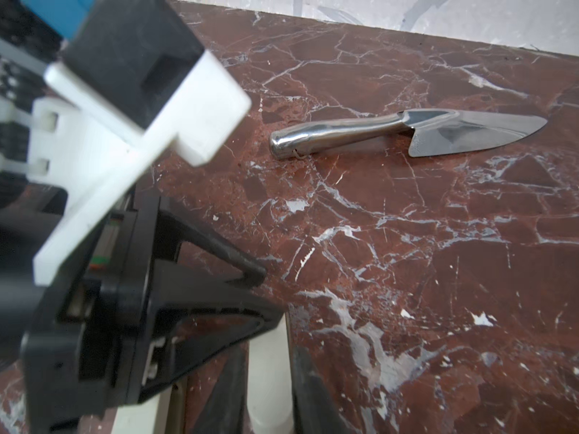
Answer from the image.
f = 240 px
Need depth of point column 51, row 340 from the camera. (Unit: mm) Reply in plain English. The estimated depth of point column 51, row 340 from the camera is 60 millimeters.
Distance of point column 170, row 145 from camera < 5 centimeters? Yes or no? no
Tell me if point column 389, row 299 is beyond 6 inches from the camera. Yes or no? yes
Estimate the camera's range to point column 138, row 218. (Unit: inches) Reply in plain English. Seen from the camera, point column 138, row 218 lies at a depth of 4.3 inches.
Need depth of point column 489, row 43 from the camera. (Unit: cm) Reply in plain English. The distance between the lens and point column 489, row 43 is 38.5 centimeters.
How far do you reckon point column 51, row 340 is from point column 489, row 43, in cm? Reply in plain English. Going straight from point column 51, row 340 to point column 489, row 43 covers 54.6 centimeters.
